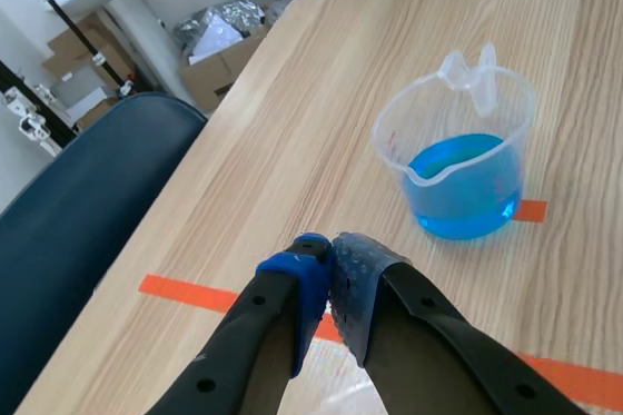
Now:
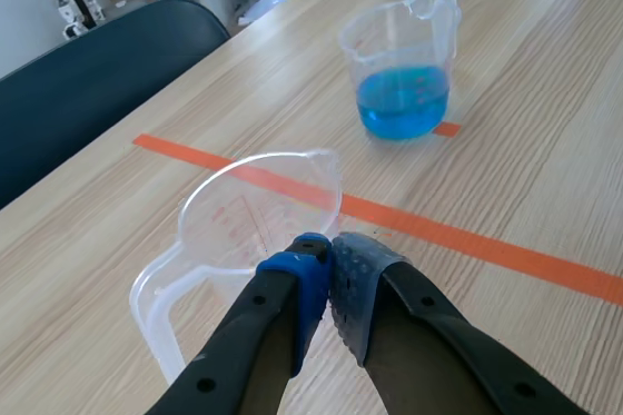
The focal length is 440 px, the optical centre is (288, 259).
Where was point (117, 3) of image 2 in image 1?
[63, 77]
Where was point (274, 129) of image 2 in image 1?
hidden
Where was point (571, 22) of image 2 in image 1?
[619, 24]
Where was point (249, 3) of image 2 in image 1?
[195, 40]
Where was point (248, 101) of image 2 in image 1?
[260, 207]
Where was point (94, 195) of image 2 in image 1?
[118, 375]
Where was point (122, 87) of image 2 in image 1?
[107, 211]
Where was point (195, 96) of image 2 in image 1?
[193, 208]
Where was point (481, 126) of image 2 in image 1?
[572, 199]
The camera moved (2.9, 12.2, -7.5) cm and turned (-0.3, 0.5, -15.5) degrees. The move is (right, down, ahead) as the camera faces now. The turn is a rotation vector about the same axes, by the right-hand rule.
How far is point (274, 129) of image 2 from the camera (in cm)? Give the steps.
In image 1: hidden, so can't triangulate
Depth ≈ 44.6 cm
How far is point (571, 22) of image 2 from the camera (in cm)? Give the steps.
In image 1: (619, 24)
Lens distortion: small
Corrected for the turn = (619, 24) rotated by (0.3, -0.5, 15.5) degrees = (664, 119)
Parallax in y = 119 - 22 = 97 px
Pixels from centre = 119 - 259 = -140 px
Depth = (focal length * move down - pixels from centre * move ahead) / parallax = (440 * 12.2 - (-140) * (-7.5)) / 97 = (5368 - 1050) / 97 = 4318 / 97 = 44.5 cm
